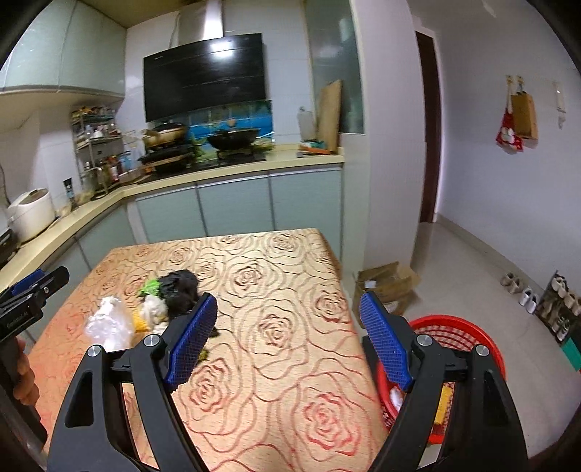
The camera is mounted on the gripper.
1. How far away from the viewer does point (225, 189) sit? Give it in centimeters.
Roughly 104.9 cm.
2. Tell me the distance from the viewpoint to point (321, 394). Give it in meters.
Somewhere near 0.204 m.
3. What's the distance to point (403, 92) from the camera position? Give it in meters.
Point (403, 92) sits about 0.700 m away.
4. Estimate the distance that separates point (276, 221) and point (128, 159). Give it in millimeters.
Approximately 1169 mm.
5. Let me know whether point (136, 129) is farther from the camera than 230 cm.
No
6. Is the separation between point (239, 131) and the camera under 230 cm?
Yes
